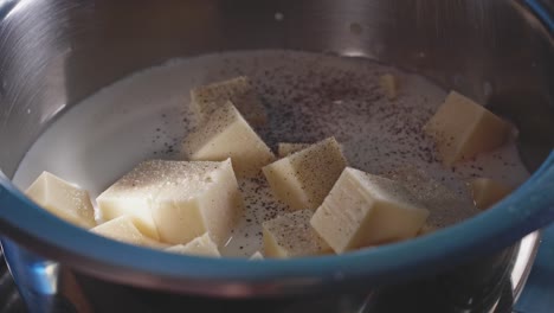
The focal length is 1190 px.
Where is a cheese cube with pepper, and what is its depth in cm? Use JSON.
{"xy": [229, 142], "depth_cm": 42.8}
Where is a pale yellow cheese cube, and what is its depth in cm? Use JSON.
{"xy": [176, 199], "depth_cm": 38.9}
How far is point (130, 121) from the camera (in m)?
0.466
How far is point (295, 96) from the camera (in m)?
0.479
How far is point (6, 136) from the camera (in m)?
0.438
